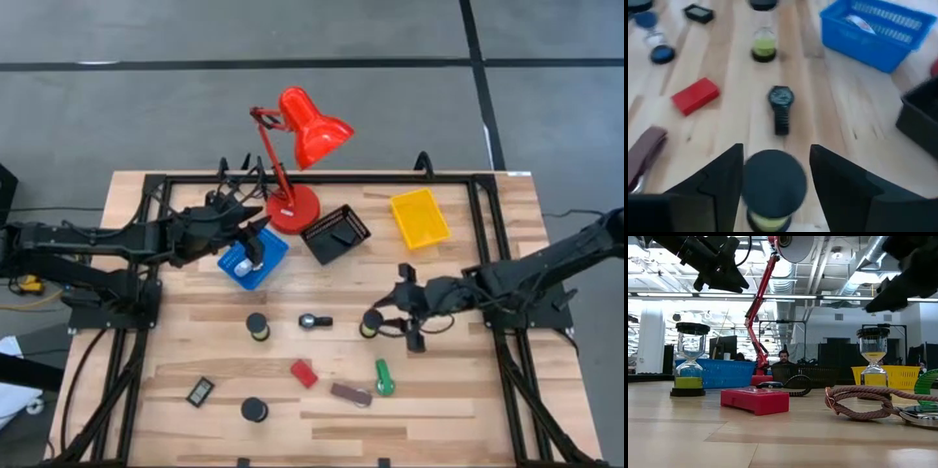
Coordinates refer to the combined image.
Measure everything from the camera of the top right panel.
| offset from gripper axis to the brown strap seen at (635, 160) | left: 15 cm / down: 7 cm |
| left or right the red block seen at (695, 95) | left |
| fingertips to the green-sand hourglass seen at (765, 47) along approach axis | 27 cm |
| the black watch seen at (780, 106) lateral side | right |
